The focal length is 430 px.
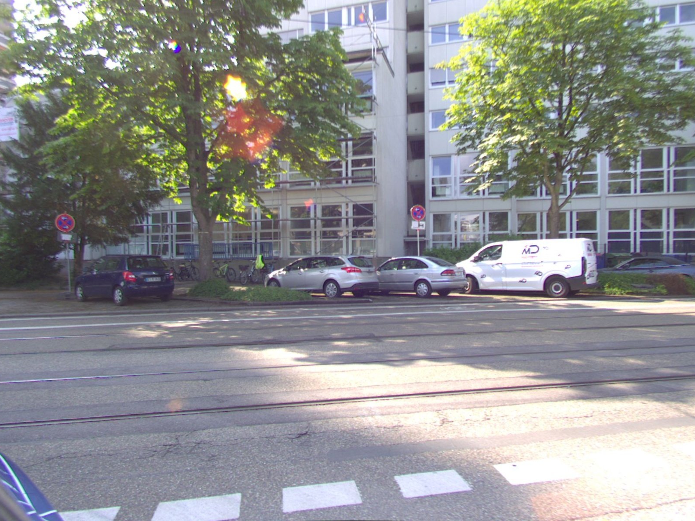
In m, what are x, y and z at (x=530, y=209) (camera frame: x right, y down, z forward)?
(12.08, -3.26, 28.38)

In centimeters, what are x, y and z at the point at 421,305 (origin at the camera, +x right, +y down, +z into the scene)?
(208, 123, 1213)

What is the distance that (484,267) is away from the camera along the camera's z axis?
1553 cm

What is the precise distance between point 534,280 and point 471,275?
2.26 meters

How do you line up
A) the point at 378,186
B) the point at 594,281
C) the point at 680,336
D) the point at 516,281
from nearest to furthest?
the point at 680,336, the point at 594,281, the point at 516,281, the point at 378,186

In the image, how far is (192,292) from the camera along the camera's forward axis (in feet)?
61.6

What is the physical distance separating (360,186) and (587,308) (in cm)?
1451

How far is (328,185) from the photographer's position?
23.2 m

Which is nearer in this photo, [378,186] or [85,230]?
[85,230]

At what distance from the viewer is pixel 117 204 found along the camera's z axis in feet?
53.8

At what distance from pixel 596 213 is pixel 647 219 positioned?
3824 millimetres

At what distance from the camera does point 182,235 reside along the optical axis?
29637mm

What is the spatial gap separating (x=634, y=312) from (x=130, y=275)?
1266 centimetres

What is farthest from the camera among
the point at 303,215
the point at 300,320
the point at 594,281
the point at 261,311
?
the point at 303,215

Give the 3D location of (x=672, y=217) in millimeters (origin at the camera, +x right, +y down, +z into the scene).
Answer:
(19759, -2524, 25959)

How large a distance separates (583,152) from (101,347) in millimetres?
19508

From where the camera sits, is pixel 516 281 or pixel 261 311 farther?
pixel 516 281

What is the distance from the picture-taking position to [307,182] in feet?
78.6

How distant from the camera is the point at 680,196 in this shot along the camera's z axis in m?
25.8

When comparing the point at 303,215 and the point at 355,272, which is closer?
the point at 355,272

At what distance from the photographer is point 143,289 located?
12.3 metres

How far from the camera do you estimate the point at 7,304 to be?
16231mm

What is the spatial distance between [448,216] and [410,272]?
19894mm
